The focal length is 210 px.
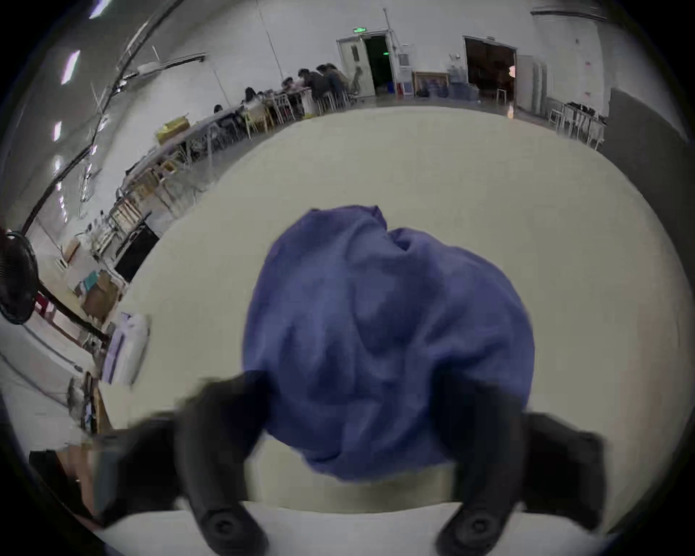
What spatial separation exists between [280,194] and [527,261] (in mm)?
351

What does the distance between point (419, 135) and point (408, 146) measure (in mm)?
78

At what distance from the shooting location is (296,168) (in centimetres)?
36.6

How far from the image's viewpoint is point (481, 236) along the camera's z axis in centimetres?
18.3

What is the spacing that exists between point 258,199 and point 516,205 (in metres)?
0.397

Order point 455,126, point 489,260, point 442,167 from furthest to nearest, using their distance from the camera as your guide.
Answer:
point 455,126
point 442,167
point 489,260

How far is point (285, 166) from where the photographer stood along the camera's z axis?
0.386 m

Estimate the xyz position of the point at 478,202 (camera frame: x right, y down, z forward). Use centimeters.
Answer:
(16.4, -9.6, 21.5)

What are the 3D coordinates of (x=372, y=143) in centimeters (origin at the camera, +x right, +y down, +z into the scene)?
(5.1, -28.3, 37.2)

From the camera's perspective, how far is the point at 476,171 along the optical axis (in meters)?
0.258

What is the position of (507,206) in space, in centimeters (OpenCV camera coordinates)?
(20.3, -9.2, 20.1)

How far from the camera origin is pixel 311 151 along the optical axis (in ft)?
1.358

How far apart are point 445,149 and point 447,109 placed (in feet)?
1.425

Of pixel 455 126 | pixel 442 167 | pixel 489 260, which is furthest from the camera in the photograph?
pixel 455 126

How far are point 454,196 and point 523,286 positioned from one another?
145mm

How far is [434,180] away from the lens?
0.255m

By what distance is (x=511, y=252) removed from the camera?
0.165 m

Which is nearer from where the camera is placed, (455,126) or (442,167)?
(442,167)

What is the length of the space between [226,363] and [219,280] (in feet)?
0.361

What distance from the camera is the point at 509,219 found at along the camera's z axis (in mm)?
189

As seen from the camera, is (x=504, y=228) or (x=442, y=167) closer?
(x=504, y=228)

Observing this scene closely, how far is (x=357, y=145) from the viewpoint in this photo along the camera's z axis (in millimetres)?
380
